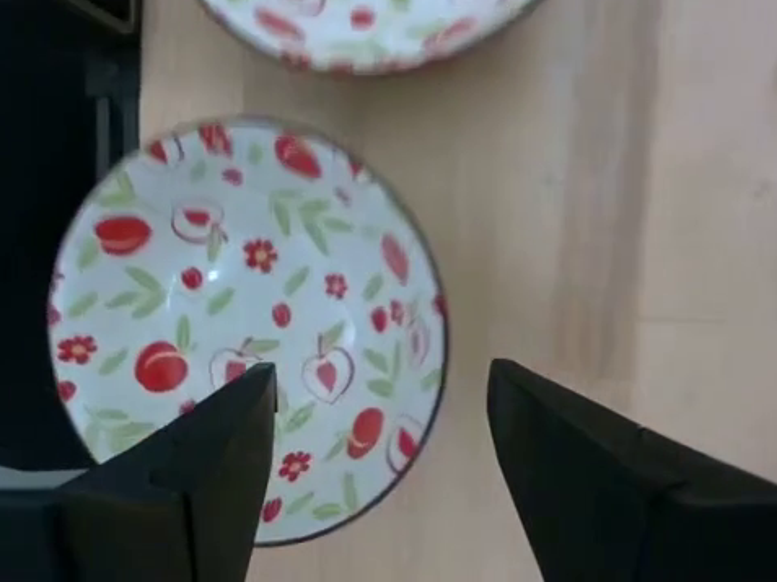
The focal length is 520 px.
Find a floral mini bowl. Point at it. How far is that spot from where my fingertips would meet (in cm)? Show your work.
Where the fingertips would meet: at (373, 382), depth ≈ 10.9 cm
Floral mini bowl: at (243, 258), depth ≈ 17.8 cm
Forward = object depth − fingertip depth = 17.8 − 10.9 = 6.9 cm
Right of the fingertips ≈ -3.8 cm
Down from the fingertips ≈ -3.0 cm
Straight-line distance = √(forward² + right² + down²) = √(6.9² + (-3.8)² + (-3.0)²) = 8.4 cm
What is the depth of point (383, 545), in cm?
19.5
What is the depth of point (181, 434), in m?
0.071
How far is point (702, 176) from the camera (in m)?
0.162
